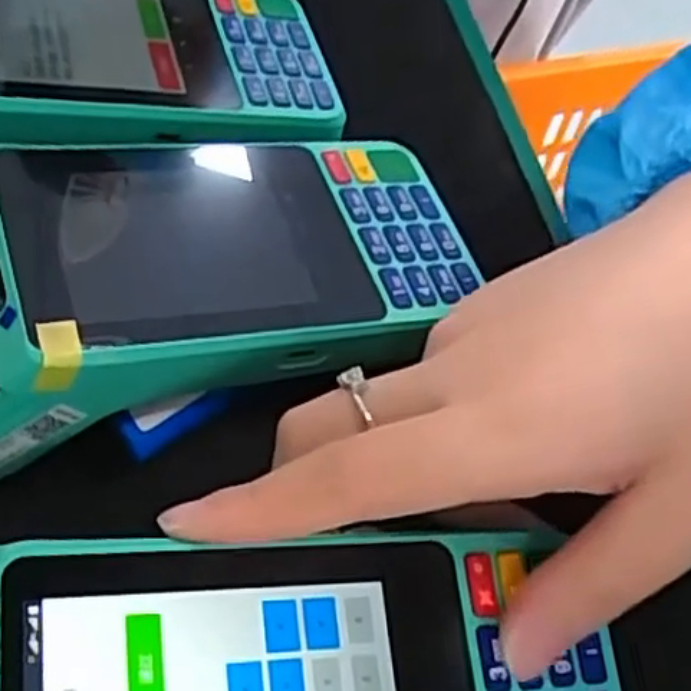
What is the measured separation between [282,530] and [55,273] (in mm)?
91

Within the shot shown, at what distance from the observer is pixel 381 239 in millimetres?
277

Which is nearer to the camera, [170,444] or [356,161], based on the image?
[170,444]

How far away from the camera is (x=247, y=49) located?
0.312 metres

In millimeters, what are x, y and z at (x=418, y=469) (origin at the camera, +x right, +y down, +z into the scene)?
(14, 25, 191)

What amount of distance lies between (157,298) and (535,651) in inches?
4.87

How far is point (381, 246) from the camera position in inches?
10.84

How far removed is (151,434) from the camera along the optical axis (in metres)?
0.252

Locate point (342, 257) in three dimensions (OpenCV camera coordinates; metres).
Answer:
(-0.001, -0.026, 0.266)

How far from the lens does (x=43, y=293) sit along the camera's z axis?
21.9cm

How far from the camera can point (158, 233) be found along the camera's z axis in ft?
0.813

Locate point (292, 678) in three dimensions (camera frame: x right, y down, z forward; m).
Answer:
(-0.012, 0.071, 0.193)

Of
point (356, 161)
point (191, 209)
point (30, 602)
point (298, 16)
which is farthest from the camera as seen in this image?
point (298, 16)

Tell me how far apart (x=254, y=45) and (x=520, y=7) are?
1.684 feet

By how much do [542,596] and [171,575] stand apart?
8.1 centimetres

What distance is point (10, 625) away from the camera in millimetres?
170

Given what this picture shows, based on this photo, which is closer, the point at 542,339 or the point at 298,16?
the point at 542,339

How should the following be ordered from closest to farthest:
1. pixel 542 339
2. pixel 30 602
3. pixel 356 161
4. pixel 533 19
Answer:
pixel 30 602, pixel 542 339, pixel 356 161, pixel 533 19

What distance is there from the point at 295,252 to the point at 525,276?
0.064 meters

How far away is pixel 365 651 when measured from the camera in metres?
0.201

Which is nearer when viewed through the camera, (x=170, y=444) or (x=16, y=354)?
(x=16, y=354)

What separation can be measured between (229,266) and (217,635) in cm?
10.4

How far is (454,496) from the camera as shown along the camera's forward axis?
192 millimetres
